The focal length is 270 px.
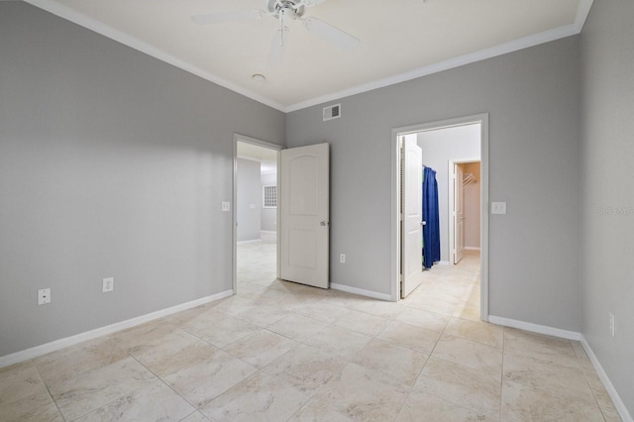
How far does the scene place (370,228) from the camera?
336 centimetres

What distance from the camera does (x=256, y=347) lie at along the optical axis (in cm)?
217

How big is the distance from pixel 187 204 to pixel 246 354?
1.71 metres

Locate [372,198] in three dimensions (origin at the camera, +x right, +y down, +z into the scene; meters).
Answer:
(0.69, -0.15, 3.34)

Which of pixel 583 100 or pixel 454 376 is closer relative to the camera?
pixel 454 376

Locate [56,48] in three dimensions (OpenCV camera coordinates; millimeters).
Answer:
(-2025, -1269, 2100)

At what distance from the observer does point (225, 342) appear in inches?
88.4

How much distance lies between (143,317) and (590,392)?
11.4ft

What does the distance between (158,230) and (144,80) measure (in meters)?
1.46

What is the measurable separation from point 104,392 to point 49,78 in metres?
2.29

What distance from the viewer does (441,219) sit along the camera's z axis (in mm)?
5230

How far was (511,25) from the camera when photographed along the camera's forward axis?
7.36 feet

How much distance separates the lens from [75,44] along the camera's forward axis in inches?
86.2

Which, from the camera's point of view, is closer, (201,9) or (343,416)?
(343,416)

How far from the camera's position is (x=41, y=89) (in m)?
2.03

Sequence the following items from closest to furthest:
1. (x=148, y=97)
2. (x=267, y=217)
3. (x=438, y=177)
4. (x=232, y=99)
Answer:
1. (x=148, y=97)
2. (x=232, y=99)
3. (x=438, y=177)
4. (x=267, y=217)

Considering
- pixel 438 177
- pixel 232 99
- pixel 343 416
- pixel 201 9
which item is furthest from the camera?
pixel 438 177

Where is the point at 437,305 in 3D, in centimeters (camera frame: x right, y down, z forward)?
(137, 107, 306)

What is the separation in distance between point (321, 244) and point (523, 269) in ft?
7.23

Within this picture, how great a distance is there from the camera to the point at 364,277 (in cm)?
343

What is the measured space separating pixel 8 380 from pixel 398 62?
13.3 ft

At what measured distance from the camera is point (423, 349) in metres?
2.13

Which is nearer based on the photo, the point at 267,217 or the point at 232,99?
the point at 232,99
